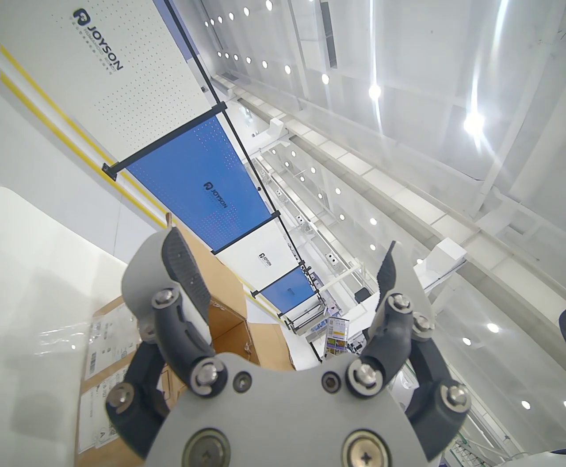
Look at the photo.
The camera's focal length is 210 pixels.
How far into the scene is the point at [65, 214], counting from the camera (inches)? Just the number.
44.5
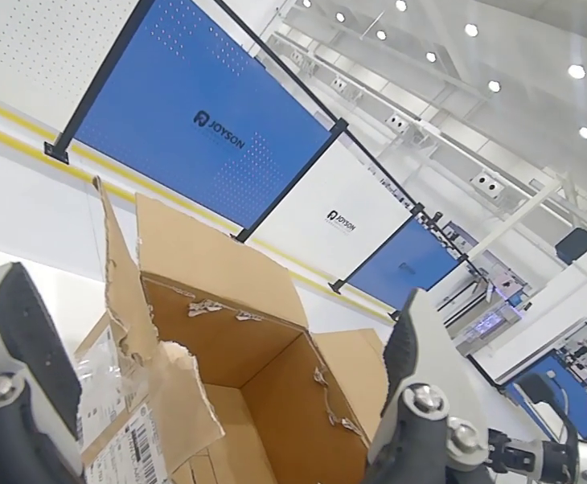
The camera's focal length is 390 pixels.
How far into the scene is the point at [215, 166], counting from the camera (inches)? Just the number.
97.7
